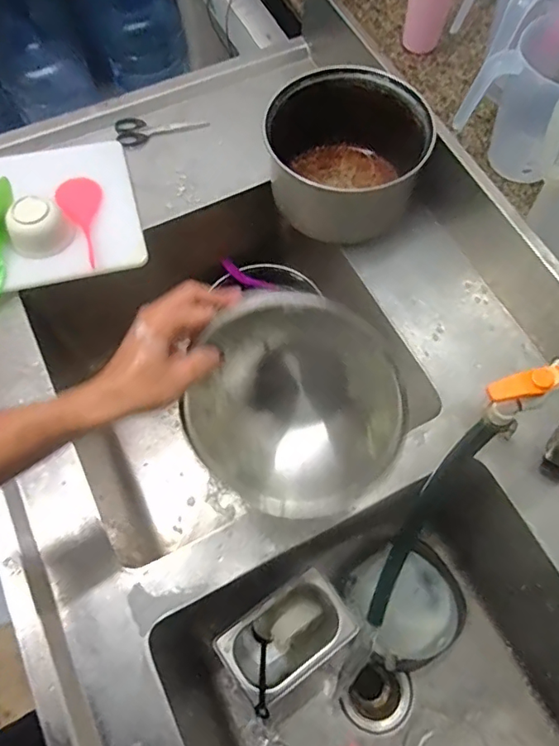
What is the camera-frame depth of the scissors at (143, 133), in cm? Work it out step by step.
Opposite edges: (113, 126), (208, 126)
Actual span parallel to the image plane: about 15.9 cm
Apparent span = 208 - 113 = 95 px
Focal length: about 520 px
Distance = focal length * actual span / apparent span = 520 * 15.9 / 95 = 87.0 cm
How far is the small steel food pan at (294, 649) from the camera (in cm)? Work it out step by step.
Opposite edges: (237, 682), (341, 598)
Actual span parallel to the image plane: about 19.8 cm
Apparent span = sqrt((341 - 237)^2 + (682 - 598)^2) = 134 px
Distance = focal length * actual span / apparent span = 520 * 19.8 / 134 = 76.8 cm
